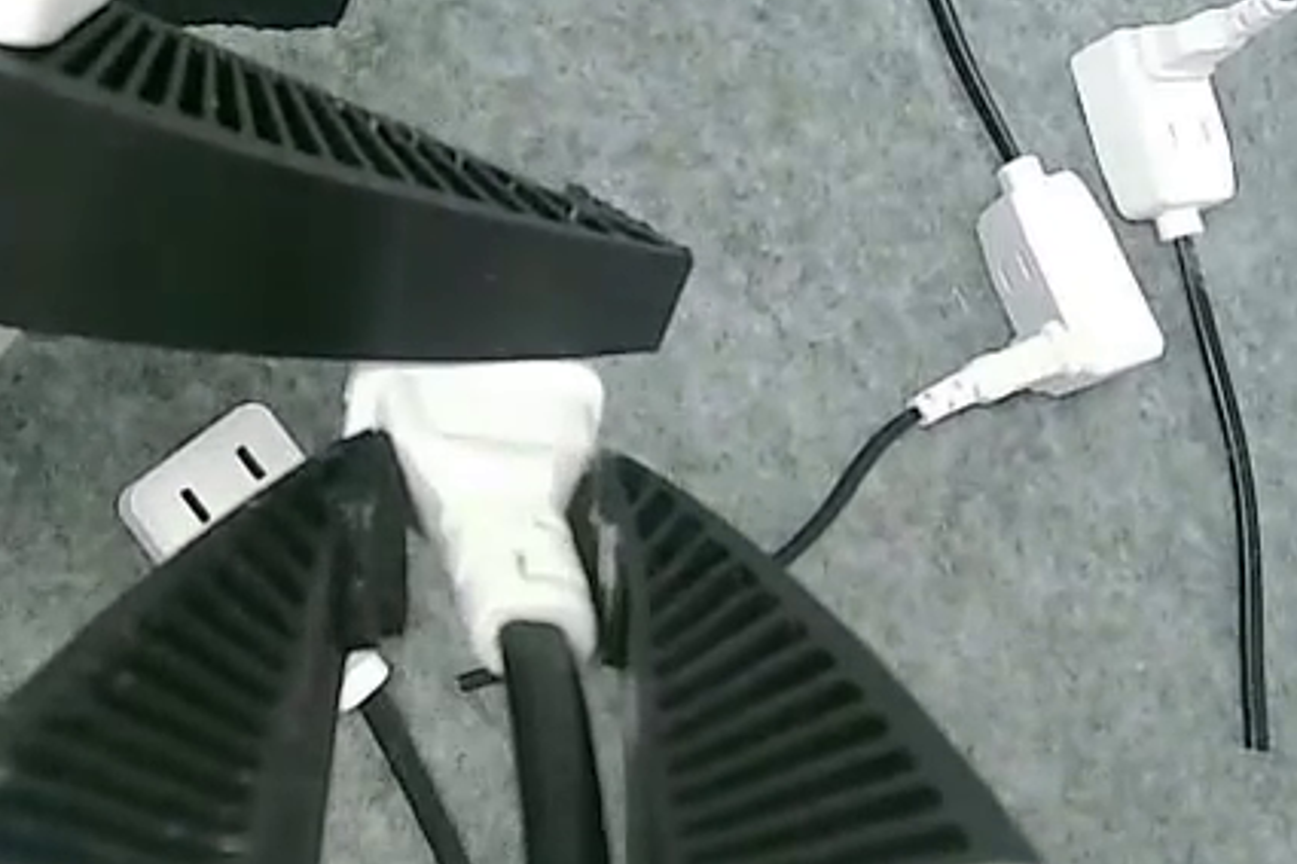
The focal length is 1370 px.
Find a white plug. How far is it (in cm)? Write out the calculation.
Pixel: (1145, 90)
Edges: (1180, 22), (1228, 199)
Apparent span = sqrt((1228 - 1180)**2 + (199 - 22)**2) = 183 px
Physical span ~ 4.9 cm
Depth = focal length * physical span / apparent span = 1370 * 4.9 / 183 = 36.7 cm
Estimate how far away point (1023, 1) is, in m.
0.387
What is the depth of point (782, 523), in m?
0.306
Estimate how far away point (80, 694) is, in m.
0.091
